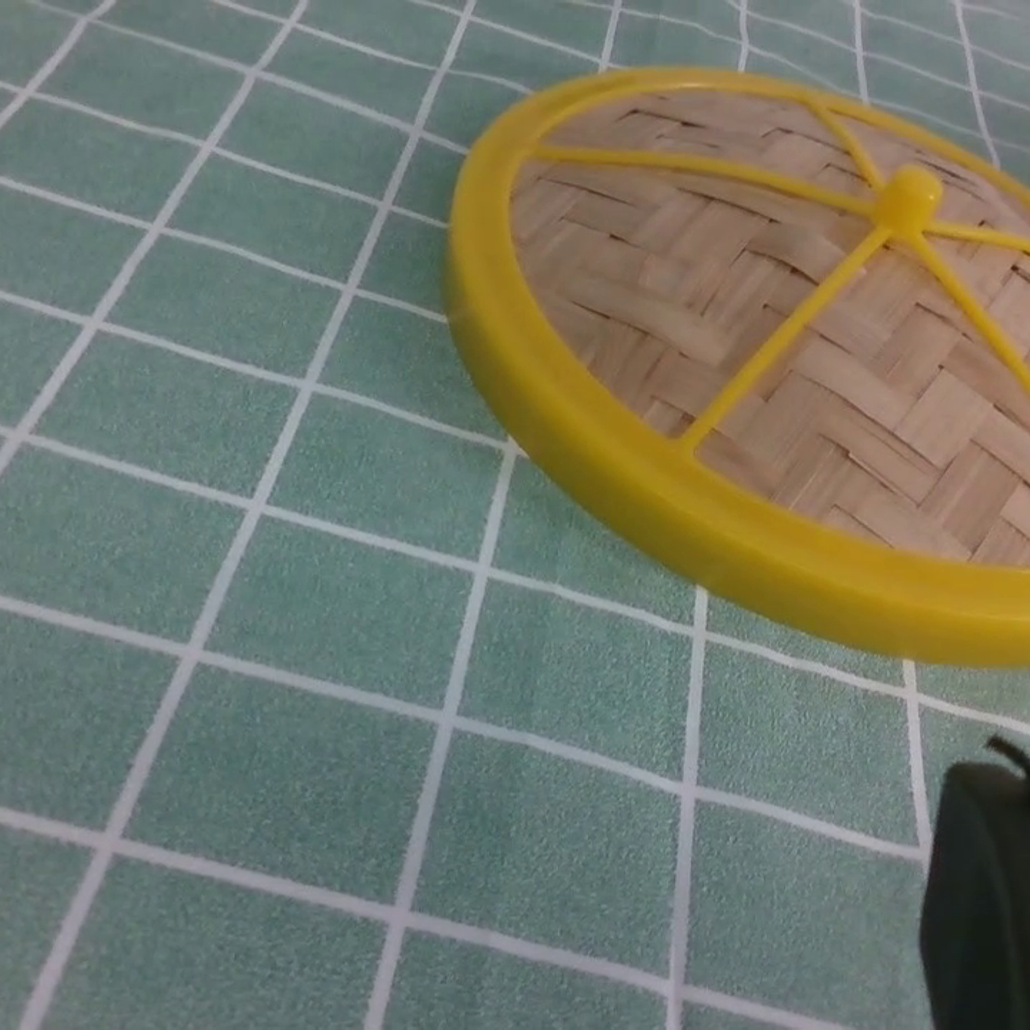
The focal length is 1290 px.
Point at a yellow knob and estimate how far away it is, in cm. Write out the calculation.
Pixel: (909, 198)
Edge pixels: (890, 232), (924, 169)
Size in pixels = sqrt((924 - 890)^2 + (232 - 169)^2) = 72 px
Physical size ≈ 1.7 cm
Distance = focal length * physical size / size in pixels = 1290 * 1.7 / 72 = 30.5 cm
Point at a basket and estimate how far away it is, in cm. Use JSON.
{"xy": [813, 352], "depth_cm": 29.9}
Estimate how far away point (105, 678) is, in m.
0.23
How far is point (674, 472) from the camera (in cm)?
27.5
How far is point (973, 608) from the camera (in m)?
0.27
